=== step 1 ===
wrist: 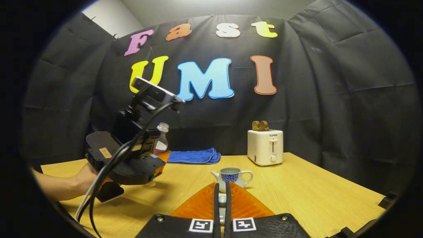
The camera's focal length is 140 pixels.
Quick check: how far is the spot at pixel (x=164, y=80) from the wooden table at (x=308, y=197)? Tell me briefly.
Roughly 93.2 centimetres.
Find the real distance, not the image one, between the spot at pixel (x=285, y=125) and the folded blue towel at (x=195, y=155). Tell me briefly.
Best guess: 55.5 centimetres.
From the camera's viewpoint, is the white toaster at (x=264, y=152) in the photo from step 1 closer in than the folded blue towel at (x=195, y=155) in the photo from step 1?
yes
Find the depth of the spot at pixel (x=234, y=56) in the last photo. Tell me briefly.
Estimated at 77.7 centimetres.
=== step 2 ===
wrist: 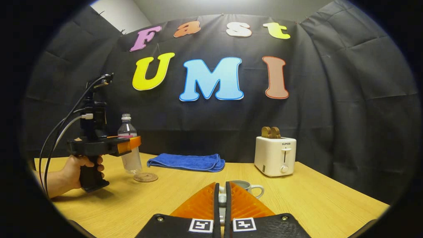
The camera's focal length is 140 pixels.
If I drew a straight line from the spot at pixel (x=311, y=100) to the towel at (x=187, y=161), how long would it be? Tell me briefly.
Estimated: 76.5 centimetres.
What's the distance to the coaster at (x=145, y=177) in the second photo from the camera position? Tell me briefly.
Approximately 36.7 centimetres.
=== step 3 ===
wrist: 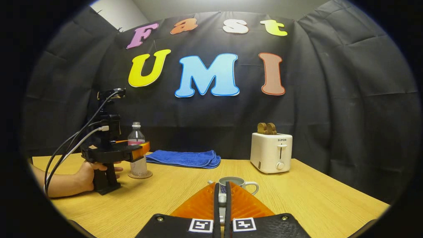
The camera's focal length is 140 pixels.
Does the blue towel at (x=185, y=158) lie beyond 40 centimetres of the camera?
yes
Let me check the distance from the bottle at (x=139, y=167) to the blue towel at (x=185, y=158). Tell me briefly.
About 25.1 centimetres, straight-line.
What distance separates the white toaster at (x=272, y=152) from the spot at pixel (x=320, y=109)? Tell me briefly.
Close to 44.4 centimetres.
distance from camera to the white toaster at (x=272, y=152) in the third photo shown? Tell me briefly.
41.0 centimetres.
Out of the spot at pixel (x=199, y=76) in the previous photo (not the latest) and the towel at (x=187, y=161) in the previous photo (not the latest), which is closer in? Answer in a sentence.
The towel at (x=187, y=161) in the previous photo (not the latest) is closest.
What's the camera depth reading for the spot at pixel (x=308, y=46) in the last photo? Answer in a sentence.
I'd estimate 58.3 centimetres.
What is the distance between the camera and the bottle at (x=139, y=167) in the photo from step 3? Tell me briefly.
About 34.2 centimetres.
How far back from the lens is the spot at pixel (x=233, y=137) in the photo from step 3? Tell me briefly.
Somewhere near 66.3 centimetres.
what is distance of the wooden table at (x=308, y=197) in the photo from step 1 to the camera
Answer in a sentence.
I'd estimate 18.6 centimetres.
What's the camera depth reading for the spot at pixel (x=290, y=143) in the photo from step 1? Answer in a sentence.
The camera is 68.3 centimetres from the spot at pixel (x=290, y=143) in the photo from step 1.
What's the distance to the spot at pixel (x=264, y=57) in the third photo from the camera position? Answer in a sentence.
It's about 68.3 centimetres away.
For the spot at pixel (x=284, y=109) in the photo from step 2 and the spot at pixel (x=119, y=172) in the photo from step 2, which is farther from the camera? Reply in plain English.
Probably the spot at pixel (x=284, y=109) in the photo from step 2.
